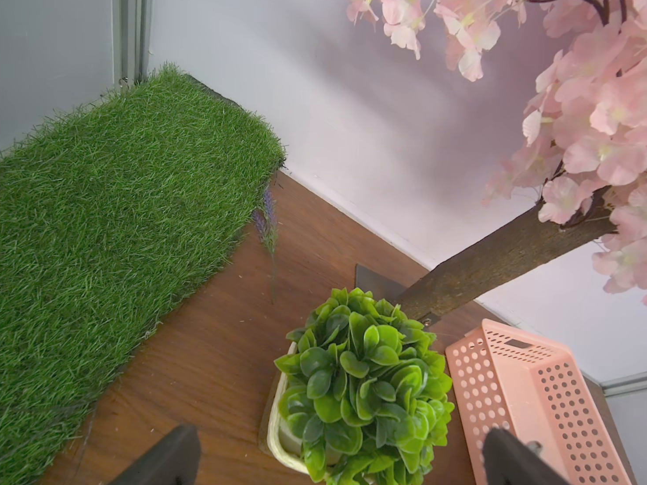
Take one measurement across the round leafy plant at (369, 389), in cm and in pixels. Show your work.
Actual size ≈ 12.6 cm
Opposite edges: (289, 429), (442, 355)
Size in pixels = √((442 - 289)² + (429 - 355)²) = 170 px
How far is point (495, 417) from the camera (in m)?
0.381
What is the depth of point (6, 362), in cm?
21.9
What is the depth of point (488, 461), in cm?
8.6
